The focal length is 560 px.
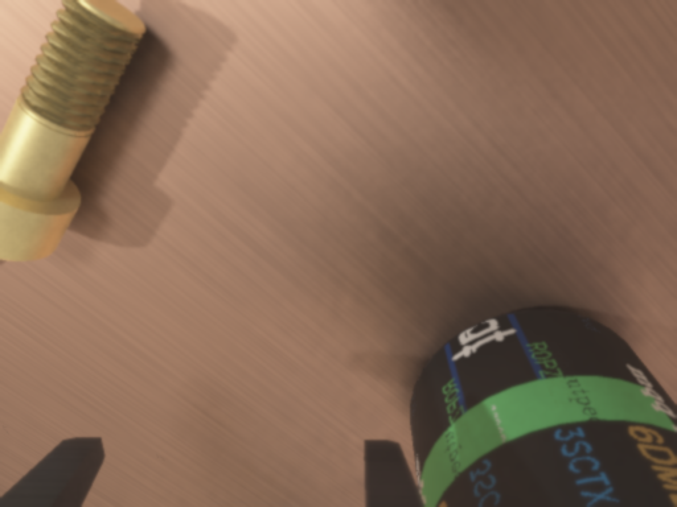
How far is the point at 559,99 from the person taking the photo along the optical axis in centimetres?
12.8

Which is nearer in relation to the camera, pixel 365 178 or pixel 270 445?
pixel 365 178

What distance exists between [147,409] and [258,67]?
0.106 metres

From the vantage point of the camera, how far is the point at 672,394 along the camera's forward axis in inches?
6.31

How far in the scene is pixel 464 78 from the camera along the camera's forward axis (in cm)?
12.7

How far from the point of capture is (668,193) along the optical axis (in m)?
0.136

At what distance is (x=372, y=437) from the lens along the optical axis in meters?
0.170

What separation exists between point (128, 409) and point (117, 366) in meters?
0.016

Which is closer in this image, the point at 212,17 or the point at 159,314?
the point at 212,17

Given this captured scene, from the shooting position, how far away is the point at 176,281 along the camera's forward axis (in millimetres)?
150

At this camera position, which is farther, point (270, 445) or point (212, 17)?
point (270, 445)

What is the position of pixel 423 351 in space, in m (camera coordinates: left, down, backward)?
(-0.024, 0.028, -0.157)

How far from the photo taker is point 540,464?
102 millimetres

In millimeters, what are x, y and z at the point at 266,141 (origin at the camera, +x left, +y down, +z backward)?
(17, -27, -134)

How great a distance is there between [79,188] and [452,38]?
9.6 centimetres

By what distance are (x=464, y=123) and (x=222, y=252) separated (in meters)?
0.069

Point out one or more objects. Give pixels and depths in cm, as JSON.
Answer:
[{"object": "bolt", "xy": [58, 122], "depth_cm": 11.5}]

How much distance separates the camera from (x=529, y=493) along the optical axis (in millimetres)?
98
